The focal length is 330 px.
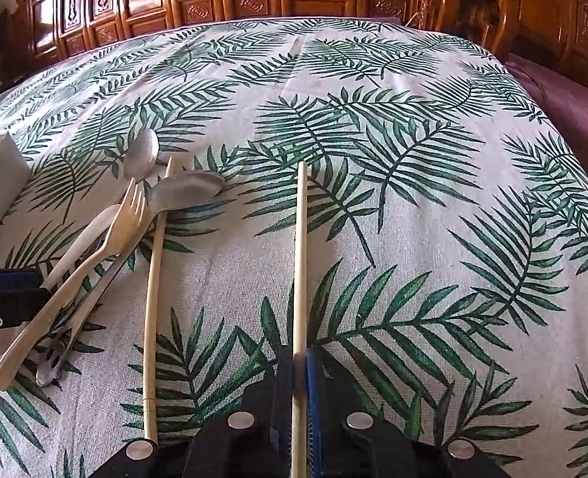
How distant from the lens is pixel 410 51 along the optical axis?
37.5 cm

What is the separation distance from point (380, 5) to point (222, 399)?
4.045 ft

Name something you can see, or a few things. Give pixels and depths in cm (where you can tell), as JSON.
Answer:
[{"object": "purple cushion", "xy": [586, 116]}, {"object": "pale chopstick", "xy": [299, 265], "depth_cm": 15.2}, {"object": "palm-leaf cloth", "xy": [406, 216], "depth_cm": 17.5}]

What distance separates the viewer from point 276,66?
325 mm

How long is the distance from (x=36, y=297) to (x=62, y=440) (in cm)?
7.6

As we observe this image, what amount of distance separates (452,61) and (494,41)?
29.8cm

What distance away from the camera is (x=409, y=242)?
0.163 meters

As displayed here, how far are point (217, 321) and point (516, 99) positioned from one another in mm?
400

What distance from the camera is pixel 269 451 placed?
0.067 m

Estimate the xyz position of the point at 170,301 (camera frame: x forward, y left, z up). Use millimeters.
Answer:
(147, 60, -29)

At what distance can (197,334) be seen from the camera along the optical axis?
0.136 metres

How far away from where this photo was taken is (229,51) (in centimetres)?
38.5

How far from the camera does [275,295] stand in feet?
0.483

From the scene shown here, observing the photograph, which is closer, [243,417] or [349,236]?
[243,417]

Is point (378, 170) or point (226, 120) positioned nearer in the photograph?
point (378, 170)

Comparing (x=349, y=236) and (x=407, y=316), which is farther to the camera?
(x=349, y=236)

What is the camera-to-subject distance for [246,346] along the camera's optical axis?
0.132 metres

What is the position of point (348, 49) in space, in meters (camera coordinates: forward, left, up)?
(0.367, -0.069, 0.248)
